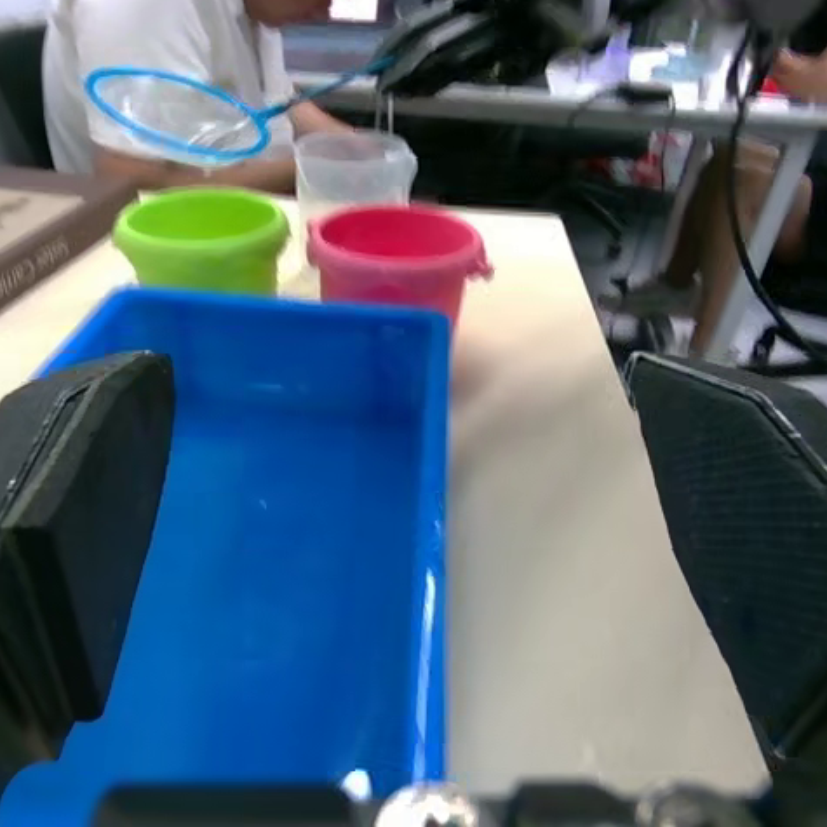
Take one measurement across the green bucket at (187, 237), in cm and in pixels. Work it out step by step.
Actual size: about 10.5 cm
Endpoints: (115, 232), (284, 244)
Apparent size = sqrt((284 - 115)^2 + (244 - 232)^2) = 169 px
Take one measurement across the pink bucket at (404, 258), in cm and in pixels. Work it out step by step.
Actual size: about 11.3 cm
Endpoints: (309, 241), (490, 275)
Apparent size = sqrt((490 - 309)^2 + (275 - 241)^2) = 184 px
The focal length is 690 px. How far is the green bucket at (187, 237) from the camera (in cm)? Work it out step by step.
Depth = focal length * actual size / apparent size = 690 * 10.5 / 169 = 42.9 cm
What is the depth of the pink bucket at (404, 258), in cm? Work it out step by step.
Depth = focal length * actual size / apparent size = 690 * 11.3 / 184 = 42.4 cm
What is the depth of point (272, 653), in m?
0.264
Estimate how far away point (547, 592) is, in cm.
30.4
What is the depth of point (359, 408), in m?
0.391
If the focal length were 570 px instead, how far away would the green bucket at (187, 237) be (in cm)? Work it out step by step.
Depth = focal length * actual size / apparent size = 570 * 10.5 / 169 = 35.4 cm
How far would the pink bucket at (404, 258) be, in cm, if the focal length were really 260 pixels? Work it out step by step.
Depth = focal length * actual size / apparent size = 260 * 11.3 / 184 = 16.0 cm
